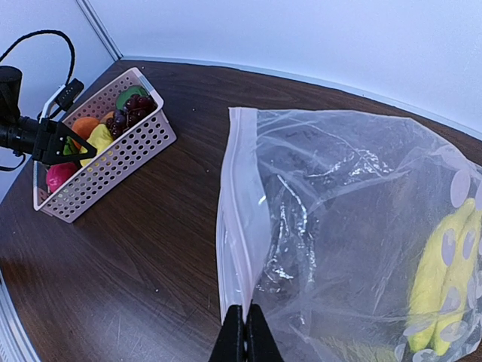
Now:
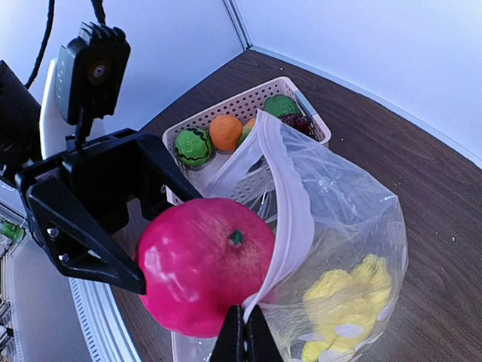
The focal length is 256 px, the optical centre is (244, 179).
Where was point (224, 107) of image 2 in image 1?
[84, 110]
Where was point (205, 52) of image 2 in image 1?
[78, 71]
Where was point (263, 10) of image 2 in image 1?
[121, 18]
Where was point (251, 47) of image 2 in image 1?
[121, 58]
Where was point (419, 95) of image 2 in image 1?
[266, 45]
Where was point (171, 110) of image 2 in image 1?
hidden
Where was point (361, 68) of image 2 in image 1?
[208, 41]
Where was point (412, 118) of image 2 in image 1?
[266, 70]
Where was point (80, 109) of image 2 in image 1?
moved
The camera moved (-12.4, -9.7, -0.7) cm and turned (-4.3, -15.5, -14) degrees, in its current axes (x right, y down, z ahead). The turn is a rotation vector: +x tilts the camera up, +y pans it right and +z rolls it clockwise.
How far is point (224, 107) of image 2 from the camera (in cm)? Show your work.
In image 1: (84, 110)
Lens distortion: too large to triangulate
Estimated depth ≈ 53.2 cm
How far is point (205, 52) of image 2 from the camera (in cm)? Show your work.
In image 1: (78, 71)
Lens distortion: too large to triangulate
Estimated depth ≈ 75.6 cm
